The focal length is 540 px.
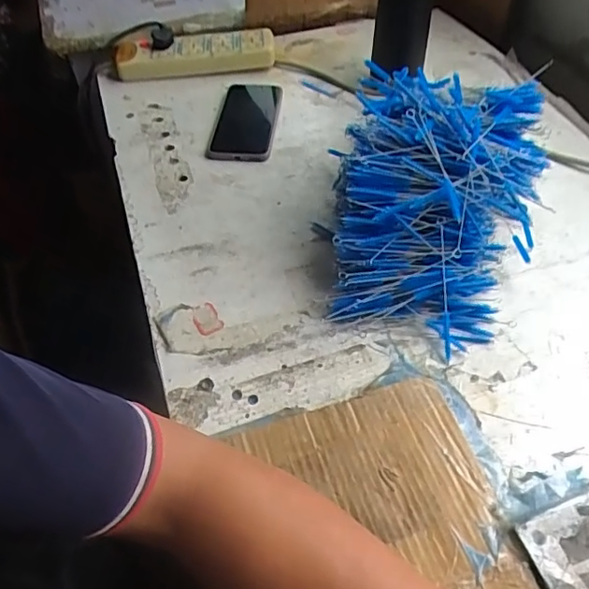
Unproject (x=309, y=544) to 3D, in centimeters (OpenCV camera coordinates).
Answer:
(0.9, 14.9, 32.2)

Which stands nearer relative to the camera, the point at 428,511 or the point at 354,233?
the point at 428,511

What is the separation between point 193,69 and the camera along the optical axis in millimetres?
806

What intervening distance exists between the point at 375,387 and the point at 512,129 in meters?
0.288

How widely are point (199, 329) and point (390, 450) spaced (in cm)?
20.6

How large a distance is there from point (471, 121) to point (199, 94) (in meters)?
0.429

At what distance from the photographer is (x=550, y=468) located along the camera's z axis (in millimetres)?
419

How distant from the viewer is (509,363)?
1.572ft

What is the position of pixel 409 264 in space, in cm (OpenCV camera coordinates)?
(10.6, -2.8, 49.8)

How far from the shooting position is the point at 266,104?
749 mm

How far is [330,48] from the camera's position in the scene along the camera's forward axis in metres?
0.855

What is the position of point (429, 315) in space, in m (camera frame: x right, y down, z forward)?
(0.125, 0.020, 0.503)

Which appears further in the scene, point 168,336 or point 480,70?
point 480,70

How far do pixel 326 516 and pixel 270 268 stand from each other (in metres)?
0.282

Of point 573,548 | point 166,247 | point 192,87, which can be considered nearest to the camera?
point 573,548

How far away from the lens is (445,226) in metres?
0.493

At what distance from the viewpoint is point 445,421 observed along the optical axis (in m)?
0.440

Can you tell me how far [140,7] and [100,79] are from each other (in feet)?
0.657

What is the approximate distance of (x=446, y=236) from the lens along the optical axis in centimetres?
49.3

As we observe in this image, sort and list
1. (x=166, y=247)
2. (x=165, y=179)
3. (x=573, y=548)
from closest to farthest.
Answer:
(x=573, y=548), (x=166, y=247), (x=165, y=179)

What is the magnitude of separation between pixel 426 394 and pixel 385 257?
5.04 inches

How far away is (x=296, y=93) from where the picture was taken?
0.780 meters

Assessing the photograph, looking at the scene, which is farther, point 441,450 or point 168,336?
point 168,336
